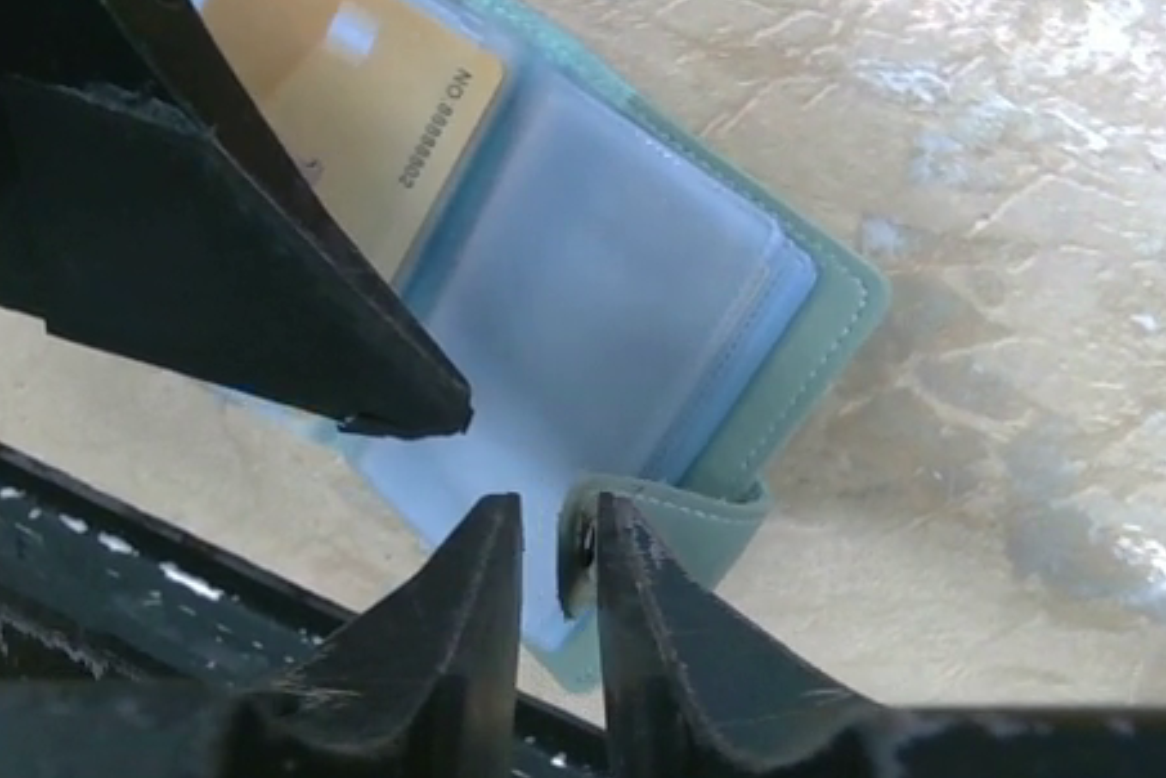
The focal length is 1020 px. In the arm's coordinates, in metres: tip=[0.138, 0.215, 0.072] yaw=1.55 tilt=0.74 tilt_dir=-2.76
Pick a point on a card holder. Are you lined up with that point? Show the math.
Card holder: at (642, 318)
Spot straight below the gripper: (616, 466)
Offset right in the image ≈ 0.003 m
Offset up in the image ≈ 0.026 m
Image right, in the arm's axes = (cos(yaw), sin(yaw)) = (cos(1.55), sin(1.55)) = (0.021, 1.000)
Image up, in the arm's axes = (-sin(yaw), cos(yaw)) = (-1.000, 0.021)
Move = offset right × image right + offset up × image up = 0.003 × (0.021, 1.000) + 0.026 × (-1.000, 0.021) = (-0.026, 0.004) m
Target = tip + move = (0.138, 0.215) + (-0.026, 0.004) = (0.112, 0.219) m
Distance to move = √((-0.026)² + 0.004²) = 0.026 m
Lined up (within 0.02 m)? 0.026 ≥ 0.02, so no
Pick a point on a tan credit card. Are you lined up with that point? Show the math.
Tan credit card: at (374, 94)
Spot straight below the gripper: (616, 466)
Offset right in the image ≈ -0.048 m
Offset up in the image ≈ 0.064 m
Image right, in the arm's axes = (cos(yaw), sin(yaw)) = (cos(1.55), sin(1.55)) = (0.021, 1.000)
Image up, in the arm's axes = (-sin(yaw), cos(yaw)) = (-1.000, 0.021)
Move = offset right × image right + offset up × image up = -0.048 × (0.021, 1.000) + 0.064 × (-1.000, 0.021) = (-0.065, -0.047) m
Target = tip + move = (0.138, 0.215) + (-0.065, -0.047) = (0.073, 0.168) m
Distance to move = √((-0.065)² + (-0.047)²) = 0.080 m
Lined up (within 0.02 m)? 0.080 ≥ 0.02, so no
